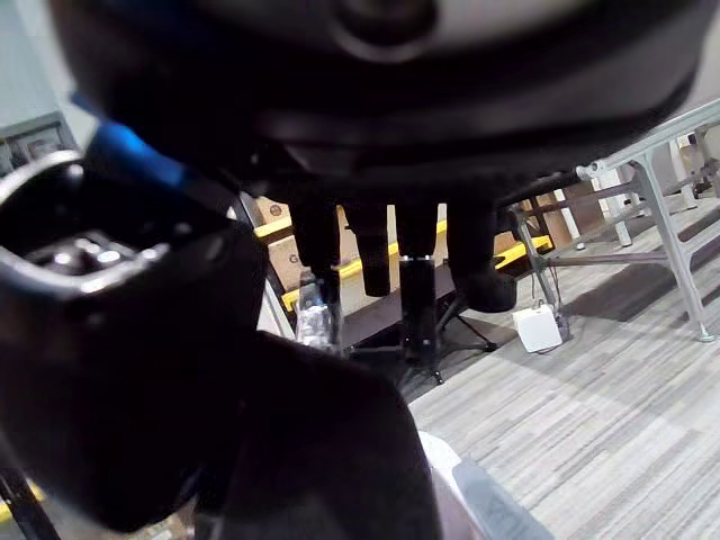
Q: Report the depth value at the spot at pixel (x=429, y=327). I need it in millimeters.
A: From the look of it, the spot at pixel (x=429, y=327) is 113 millimetres from the camera.
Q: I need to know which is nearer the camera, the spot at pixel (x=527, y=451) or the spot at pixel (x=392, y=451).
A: Between the spot at pixel (x=527, y=451) and the spot at pixel (x=392, y=451), the one more in the foreground is the spot at pixel (x=392, y=451).
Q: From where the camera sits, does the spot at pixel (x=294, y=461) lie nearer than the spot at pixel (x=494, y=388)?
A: yep
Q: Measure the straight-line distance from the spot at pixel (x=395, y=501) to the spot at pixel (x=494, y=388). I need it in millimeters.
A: The segment joining the spot at pixel (x=395, y=501) and the spot at pixel (x=494, y=388) has a length of 1503 millimetres.
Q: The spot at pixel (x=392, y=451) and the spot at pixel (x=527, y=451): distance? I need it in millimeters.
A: The spot at pixel (x=392, y=451) and the spot at pixel (x=527, y=451) are 1178 millimetres apart.
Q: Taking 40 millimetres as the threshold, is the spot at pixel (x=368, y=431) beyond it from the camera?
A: yep
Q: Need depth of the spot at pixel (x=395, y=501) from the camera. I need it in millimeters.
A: The distance between the lens and the spot at pixel (x=395, y=501) is 69 millimetres.
